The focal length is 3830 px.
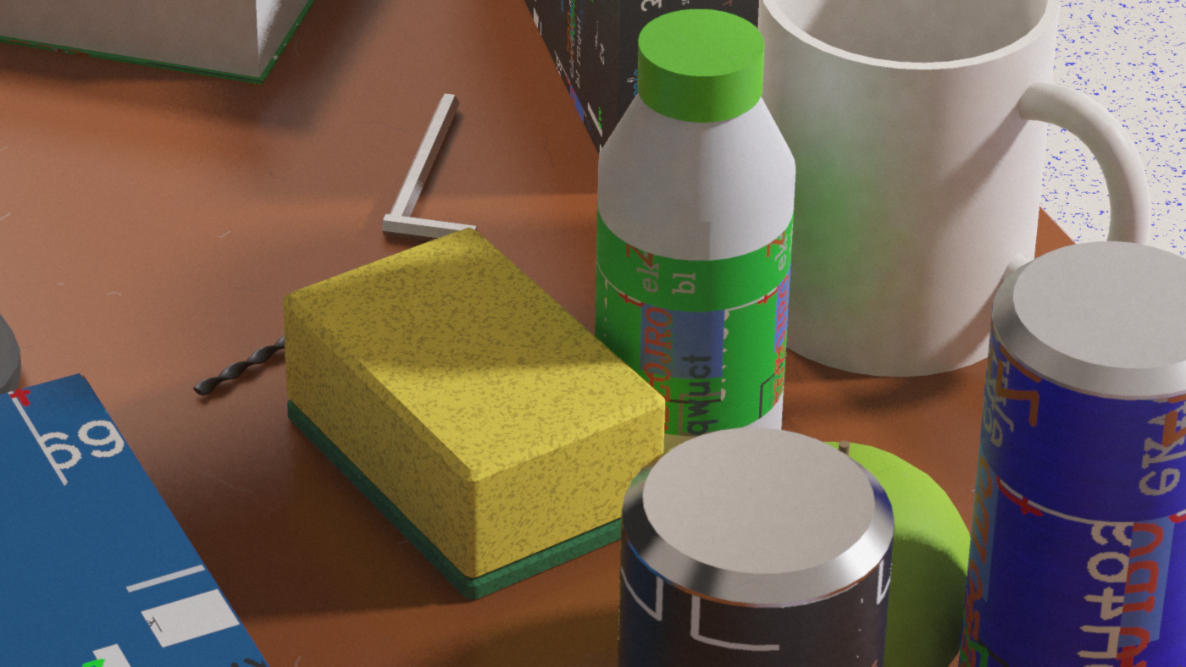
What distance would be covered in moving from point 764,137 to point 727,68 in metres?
0.024

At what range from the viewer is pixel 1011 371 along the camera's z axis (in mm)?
790

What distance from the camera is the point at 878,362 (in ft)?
3.261

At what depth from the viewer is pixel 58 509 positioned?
2.949 ft

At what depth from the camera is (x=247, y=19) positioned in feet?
3.592

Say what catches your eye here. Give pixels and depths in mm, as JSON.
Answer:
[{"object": "hex key", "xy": [417, 181], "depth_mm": 1057}, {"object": "sponge", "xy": [469, 409], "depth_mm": 918}]

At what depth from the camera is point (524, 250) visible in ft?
3.411

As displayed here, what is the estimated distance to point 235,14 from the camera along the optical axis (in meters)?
1.095

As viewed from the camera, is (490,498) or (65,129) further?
(65,129)

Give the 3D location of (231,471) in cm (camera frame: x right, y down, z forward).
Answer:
(-9.1, 3.5, 96.1)

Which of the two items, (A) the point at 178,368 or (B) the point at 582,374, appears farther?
(A) the point at 178,368

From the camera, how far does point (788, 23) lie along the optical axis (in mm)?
956

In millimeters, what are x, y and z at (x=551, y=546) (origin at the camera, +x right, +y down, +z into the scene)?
(-10, 52, 930)

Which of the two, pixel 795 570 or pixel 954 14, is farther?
pixel 954 14

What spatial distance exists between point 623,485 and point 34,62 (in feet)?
0.900

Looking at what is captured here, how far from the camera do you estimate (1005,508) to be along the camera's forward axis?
809 mm

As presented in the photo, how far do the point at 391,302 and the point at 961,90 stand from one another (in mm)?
151

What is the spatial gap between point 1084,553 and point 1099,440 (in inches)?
1.18
